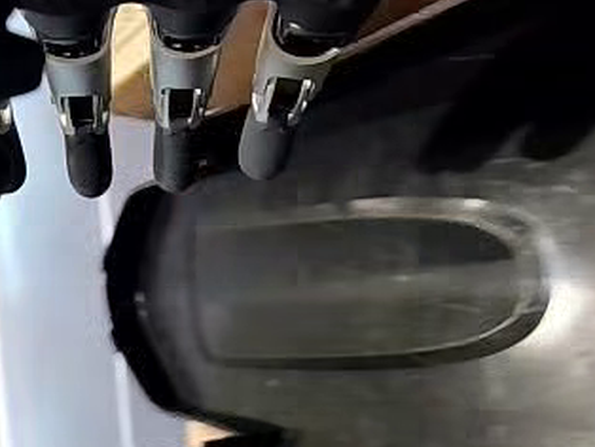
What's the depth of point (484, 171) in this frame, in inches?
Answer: About 8.3 inches.
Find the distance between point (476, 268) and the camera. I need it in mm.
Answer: Close to 213 millimeters.
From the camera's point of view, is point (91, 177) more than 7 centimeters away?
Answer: yep
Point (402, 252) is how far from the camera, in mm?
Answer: 229 millimeters or so.
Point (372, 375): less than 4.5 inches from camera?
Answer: nope
